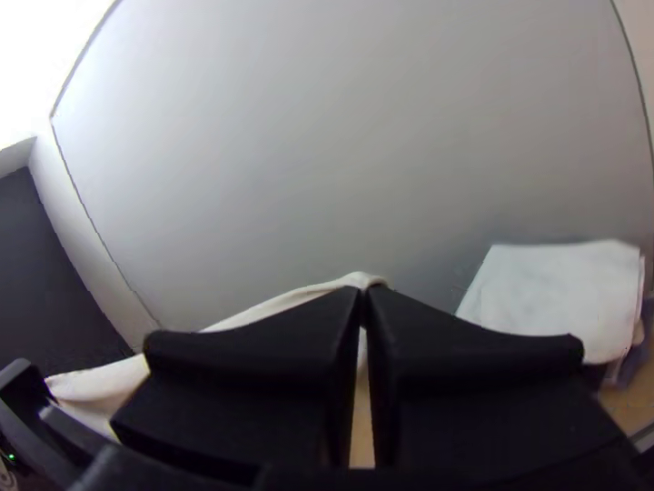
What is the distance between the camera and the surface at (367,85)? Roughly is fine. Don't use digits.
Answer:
fifty-eight centimetres
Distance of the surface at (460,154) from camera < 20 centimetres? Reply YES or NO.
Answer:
NO
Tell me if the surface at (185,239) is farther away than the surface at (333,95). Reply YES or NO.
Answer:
YES
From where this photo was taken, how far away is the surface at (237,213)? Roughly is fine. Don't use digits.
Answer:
eighty-one centimetres
